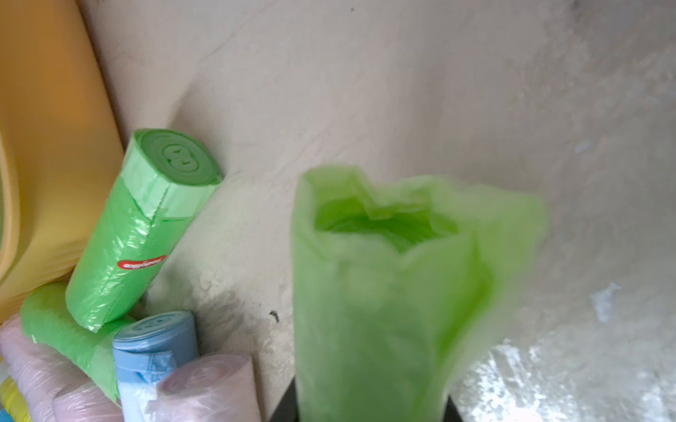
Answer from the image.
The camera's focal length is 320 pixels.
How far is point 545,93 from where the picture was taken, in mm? 109 millimetres
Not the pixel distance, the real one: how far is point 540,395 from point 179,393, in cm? 17.3 centimetres
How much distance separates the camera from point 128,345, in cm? 19.9 centimetres
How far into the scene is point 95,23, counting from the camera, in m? 0.262 metres
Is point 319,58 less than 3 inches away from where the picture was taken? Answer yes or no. no
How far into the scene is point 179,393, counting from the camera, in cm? 17.3 centimetres
